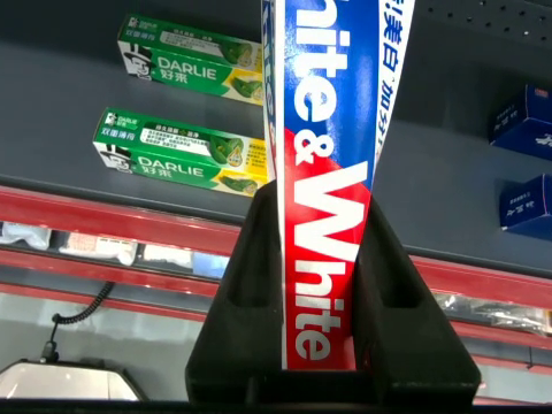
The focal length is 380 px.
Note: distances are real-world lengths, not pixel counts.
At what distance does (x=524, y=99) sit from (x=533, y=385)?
1.229m

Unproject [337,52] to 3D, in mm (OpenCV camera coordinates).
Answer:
(13, -33, 79)

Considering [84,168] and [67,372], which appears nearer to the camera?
[84,168]

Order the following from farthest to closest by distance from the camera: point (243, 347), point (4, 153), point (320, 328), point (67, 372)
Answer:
point (67, 372), point (4, 153), point (320, 328), point (243, 347)

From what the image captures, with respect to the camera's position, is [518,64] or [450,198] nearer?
[450,198]

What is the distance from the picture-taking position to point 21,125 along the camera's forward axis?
33.3 centimetres

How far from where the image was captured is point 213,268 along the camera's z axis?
69.2cm

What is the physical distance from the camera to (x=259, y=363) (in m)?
0.068

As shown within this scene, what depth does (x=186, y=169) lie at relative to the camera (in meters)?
0.303

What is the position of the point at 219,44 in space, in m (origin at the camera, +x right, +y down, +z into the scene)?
(-0.051, -0.146, 0.335)

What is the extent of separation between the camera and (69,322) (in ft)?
3.502

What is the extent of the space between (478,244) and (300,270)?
319 millimetres

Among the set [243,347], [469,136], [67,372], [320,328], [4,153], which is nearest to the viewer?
[243,347]

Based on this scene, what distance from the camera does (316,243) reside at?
0.092m

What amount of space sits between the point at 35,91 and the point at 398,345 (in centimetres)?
39.2

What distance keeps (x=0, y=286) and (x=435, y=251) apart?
113.6 cm

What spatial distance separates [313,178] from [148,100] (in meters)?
0.314

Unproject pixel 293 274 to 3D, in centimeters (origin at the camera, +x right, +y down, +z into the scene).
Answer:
(0.4, 1.7, 9.4)

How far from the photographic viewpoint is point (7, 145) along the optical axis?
32.5 cm

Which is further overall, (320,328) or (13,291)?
(13,291)

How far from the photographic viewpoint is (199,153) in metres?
0.293

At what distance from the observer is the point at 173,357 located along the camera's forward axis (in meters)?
1.135

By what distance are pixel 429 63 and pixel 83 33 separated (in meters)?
0.367
